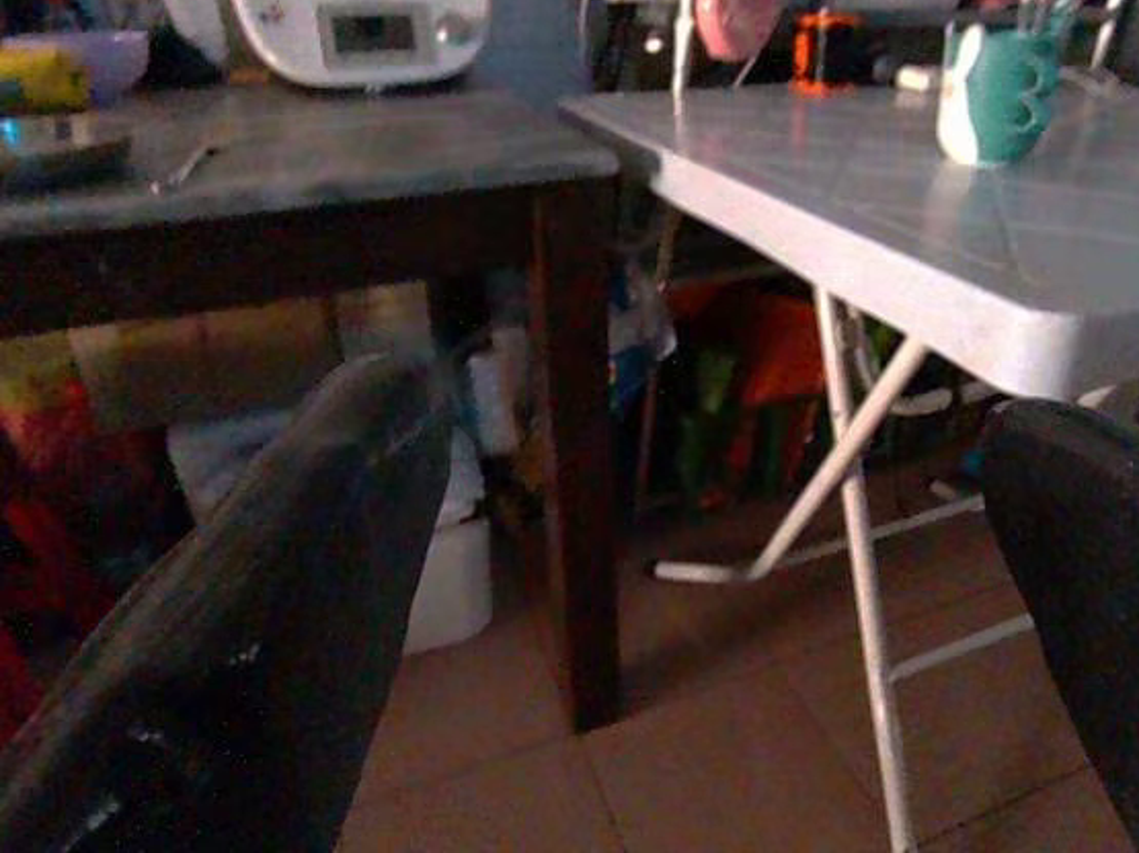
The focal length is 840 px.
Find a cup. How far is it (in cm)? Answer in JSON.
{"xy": [1000, 72], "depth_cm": 60.5}
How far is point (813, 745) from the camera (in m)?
1.001
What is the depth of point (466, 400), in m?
1.148
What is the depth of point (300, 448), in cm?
7.5
